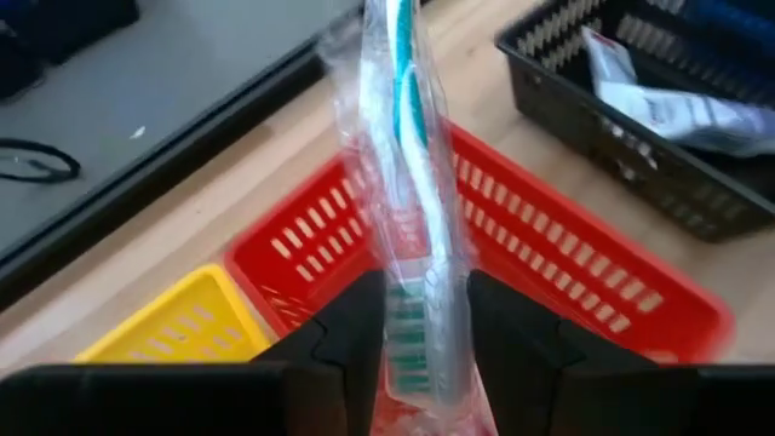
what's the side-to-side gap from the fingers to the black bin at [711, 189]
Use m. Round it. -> 0.12 m to the right
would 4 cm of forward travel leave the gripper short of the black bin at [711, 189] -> yes
